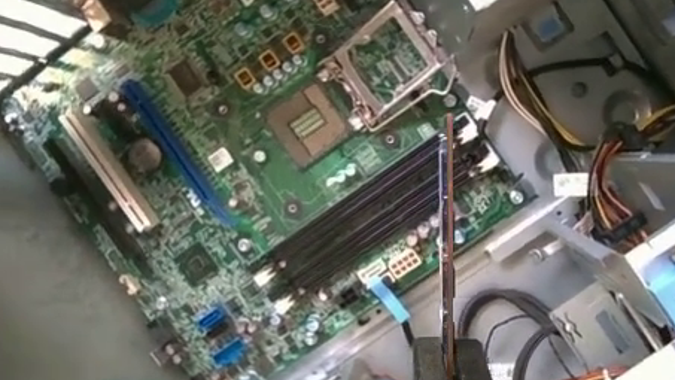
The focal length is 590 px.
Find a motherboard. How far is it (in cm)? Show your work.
Position in the image: (237, 145)
Opposite edges: (106, 258), (436, 46)
Apparent span = √((436 - 106)² + (258 - 46)²) = 392 px
Real span ≈ 24.7 cm
Depth = focal length × real span / apparent span = 590 × 24.7 / 392 = 37.2 cm
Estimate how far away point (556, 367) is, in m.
0.382
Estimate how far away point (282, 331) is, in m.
0.375
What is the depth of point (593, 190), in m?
0.329
